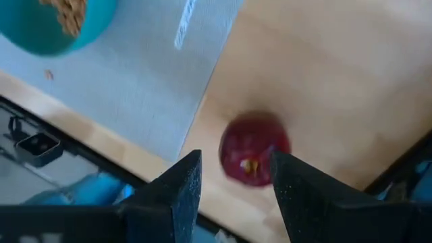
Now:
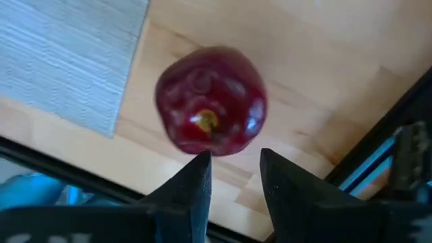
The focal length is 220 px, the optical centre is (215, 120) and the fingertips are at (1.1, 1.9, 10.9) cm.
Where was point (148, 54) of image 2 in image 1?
[204, 114]
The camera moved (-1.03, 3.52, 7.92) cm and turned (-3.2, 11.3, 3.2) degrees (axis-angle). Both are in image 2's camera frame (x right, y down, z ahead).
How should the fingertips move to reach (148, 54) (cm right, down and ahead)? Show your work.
In image 1: (204, 114)
Lens distortion: small
Corrected for the turn = (204, 114) rotated by (3.2, -11.3, -3.2) degrees = (159, 103)
Shift in y = 103 - 54 = 49 px
Pixels from centre = 103 - 120 = -17 px
Depth = (focal length · move down - pixels from centre · move ahead) / shift = (220 · 3.52 - (-17) · 7.92) / 49 = (774.4 - (-134.64)) / 49 = 909.04 / 49 = 18.6 cm
Right of the camera = (x - centre x) · depth / focal length = (148 - 215) · 18.6 / 220 = -5.7 cm
Down from the camera = (y - centre y) · depth / focal length = (54 - 120) · 18.6 / 220 = -5.6 cm
Offset = (right, down, depth) - fingertips = (-5.7, -5.6, 18.6) - (1.1, 1.9, 10.9) = (-6.8, -7.5, 7.7) cm
Between the fingers? no
